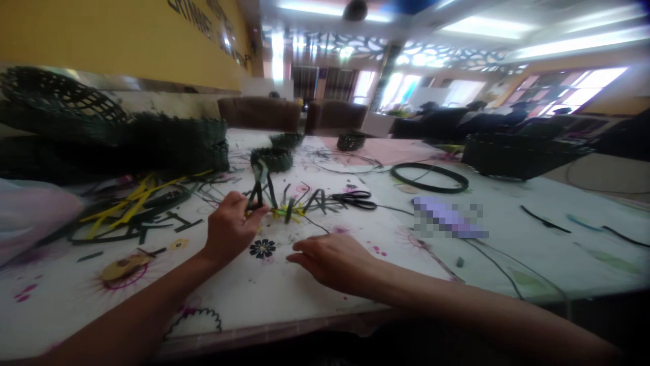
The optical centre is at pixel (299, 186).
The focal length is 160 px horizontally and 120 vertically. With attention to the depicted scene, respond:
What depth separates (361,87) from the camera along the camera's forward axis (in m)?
5.108

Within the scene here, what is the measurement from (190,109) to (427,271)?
1632mm

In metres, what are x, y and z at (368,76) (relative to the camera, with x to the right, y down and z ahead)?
(1.991, -4.226, 4.575)

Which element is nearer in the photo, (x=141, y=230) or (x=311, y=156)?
(x=141, y=230)

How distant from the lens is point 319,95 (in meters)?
4.555

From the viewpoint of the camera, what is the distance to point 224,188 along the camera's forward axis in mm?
502

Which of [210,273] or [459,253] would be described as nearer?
[210,273]

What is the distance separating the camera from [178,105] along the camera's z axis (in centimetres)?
100.0

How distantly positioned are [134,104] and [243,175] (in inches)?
28.81

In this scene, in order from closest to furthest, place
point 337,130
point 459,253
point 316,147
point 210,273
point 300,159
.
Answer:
point 210,273, point 459,253, point 300,159, point 316,147, point 337,130

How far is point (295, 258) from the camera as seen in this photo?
21.8cm

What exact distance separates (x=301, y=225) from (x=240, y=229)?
17.9cm

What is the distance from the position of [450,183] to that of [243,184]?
2.587ft

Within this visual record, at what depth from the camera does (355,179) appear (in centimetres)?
59.1

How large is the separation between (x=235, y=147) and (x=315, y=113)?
1150 mm

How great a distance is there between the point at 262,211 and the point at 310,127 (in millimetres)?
1690

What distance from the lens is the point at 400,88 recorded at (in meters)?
4.937

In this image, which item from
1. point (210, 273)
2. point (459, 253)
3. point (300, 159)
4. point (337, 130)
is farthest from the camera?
point (337, 130)

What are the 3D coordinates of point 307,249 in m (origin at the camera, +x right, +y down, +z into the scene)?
(0.009, 0.109, 0.206)

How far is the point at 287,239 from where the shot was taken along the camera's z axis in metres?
0.334

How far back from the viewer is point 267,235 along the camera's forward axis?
340 mm

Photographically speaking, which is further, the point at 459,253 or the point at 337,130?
the point at 337,130

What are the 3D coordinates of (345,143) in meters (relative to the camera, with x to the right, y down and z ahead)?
(0.255, -0.324, 0.904)
